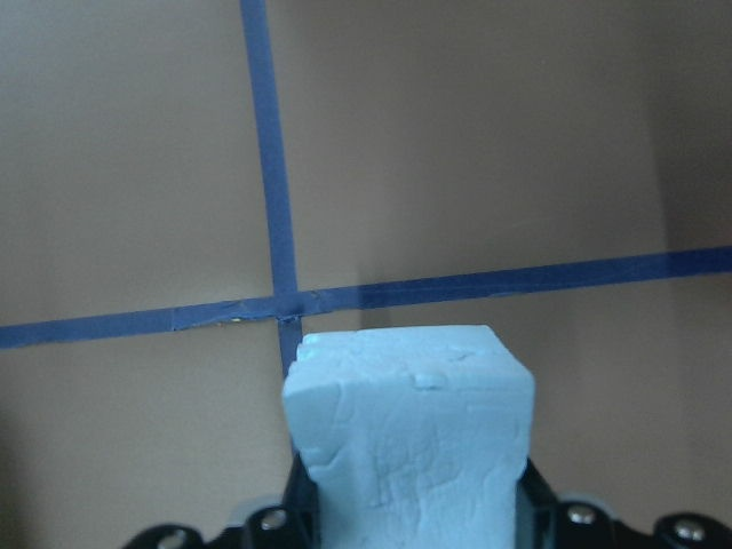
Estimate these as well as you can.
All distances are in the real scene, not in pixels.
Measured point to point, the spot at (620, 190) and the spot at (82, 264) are 8.7in apart.
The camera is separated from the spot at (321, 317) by 8.6in.
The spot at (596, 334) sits 8.2in from the camera.
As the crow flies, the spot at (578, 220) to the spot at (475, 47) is 3.1in.
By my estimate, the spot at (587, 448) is 8.2in from the camera.
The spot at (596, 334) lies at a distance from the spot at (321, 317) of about 4.3in.
